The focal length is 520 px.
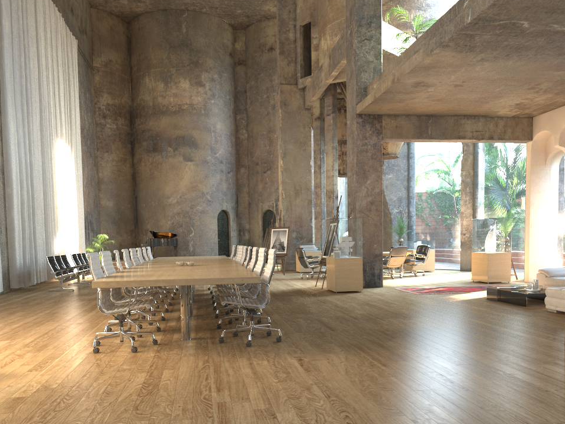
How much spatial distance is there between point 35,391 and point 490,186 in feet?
110

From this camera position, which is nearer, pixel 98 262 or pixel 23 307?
pixel 98 262

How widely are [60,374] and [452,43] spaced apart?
666 centimetres

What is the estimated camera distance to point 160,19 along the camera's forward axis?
81.5ft

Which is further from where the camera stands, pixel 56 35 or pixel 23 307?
pixel 56 35

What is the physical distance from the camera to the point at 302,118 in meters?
18.8

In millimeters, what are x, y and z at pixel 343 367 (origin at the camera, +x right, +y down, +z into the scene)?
(534, 1348, 4400)

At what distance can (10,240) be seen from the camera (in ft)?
40.6

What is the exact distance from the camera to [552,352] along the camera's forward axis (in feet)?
15.9

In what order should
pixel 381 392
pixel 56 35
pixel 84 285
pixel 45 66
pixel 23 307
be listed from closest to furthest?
pixel 381 392
pixel 23 307
pixel 84 285
pixel 45 66
pixel 56 35

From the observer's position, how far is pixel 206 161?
81.4 ft

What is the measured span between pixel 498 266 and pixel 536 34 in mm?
6171

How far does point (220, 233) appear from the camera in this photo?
25.3 meters

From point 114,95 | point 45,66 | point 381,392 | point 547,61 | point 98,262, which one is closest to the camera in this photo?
point 381,392

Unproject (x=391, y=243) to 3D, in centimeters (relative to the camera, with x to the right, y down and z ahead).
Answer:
(388, 114, 1858)

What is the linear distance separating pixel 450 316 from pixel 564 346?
2.14 m

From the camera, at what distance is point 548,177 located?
41.1ft

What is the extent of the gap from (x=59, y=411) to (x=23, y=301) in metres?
7.80

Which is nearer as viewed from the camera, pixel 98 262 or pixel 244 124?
pixel 98 262

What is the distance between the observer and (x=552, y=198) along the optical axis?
32.0 m

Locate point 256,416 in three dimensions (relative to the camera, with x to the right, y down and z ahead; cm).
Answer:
(-17, 129, 318)

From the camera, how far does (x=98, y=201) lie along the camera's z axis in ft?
78.3

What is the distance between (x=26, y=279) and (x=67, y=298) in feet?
10.3
